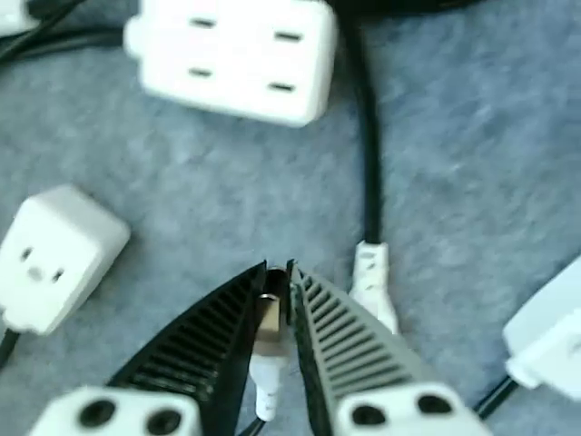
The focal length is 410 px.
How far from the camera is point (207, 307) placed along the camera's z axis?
107 millimetres

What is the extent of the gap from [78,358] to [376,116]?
0.152 metres

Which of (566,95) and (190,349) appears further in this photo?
(566,95)

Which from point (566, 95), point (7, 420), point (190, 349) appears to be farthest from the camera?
point (7, 420)

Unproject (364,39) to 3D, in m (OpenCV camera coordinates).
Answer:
(0.022, -0.053, 0.121)

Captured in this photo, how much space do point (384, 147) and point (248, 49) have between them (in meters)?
0.053

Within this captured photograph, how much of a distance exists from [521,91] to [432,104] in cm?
2.5

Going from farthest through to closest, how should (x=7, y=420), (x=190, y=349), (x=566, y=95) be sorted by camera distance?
1. (x=7, y=420)
2. (x=566, y=95)
3. (x=190, y=349)

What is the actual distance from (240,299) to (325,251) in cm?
4.0

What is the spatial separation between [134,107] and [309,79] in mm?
62

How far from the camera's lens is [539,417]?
6.28 inches

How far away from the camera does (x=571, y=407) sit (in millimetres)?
157

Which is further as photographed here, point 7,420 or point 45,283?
point 7,420

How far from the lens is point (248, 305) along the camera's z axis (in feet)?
0.364

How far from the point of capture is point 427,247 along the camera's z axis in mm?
141

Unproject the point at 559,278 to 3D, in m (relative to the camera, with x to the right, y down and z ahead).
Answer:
(0.088, 0.020, 0.135)

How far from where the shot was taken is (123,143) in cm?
13.8

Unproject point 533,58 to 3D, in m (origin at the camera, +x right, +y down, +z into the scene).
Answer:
(0.070, -0.046, 0.118)

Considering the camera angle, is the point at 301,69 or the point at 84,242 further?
the point at 84,242

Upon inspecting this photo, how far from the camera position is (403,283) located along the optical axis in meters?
0.146

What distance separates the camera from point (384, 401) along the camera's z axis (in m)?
0.075

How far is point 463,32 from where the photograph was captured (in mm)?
118

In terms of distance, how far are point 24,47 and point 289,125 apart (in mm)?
90
